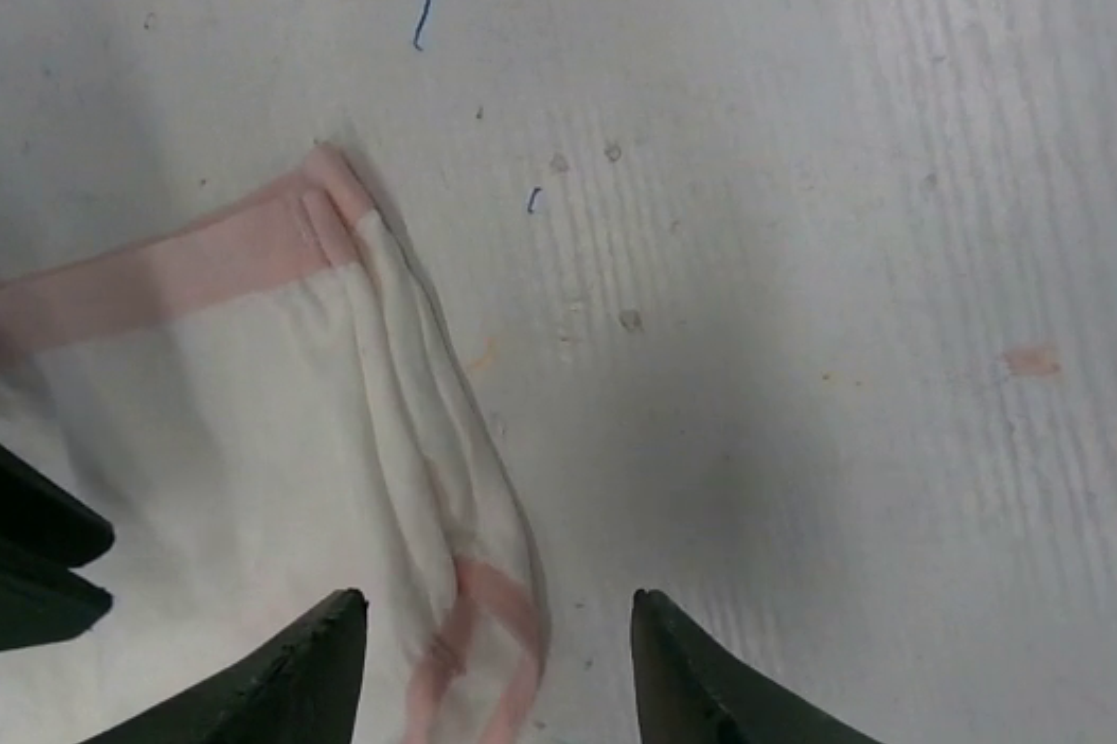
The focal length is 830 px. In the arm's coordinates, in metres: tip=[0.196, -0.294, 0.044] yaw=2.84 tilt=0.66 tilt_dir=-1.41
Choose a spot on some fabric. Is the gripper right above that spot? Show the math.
Fabric: at (240, 382)
Going straight down, the gripper lands at: (557, 538)
Gap right in the picture ≈ -0.075 m
Gap up in the picture ≈ 0.030 m
Picture right, in the arm's axes = (cos(yaw), sin(yaw)) = (cos(2.84), sin(2.84)) = (-0.955, 0.297)
Picture up, in the arm's axes = (-sin(yaw), cos(yaw)) = (-0.297, -0.955)
Move = gap right · picture right + gap up · picture up = -0.075 · (-0.955, 0.297) + 0.030 · (-0.297, -0.955) = (0.063, -0.051) m
New position = tip + move = (0.196, -0.294) + (0.063, -0.051) = (0.259, -0.345) m
Length of the move = √(0.063² + (-0.051)²) = 0.081 m
Lined up (within 0.02 m)? 0.081 ≥ 0.02, so no
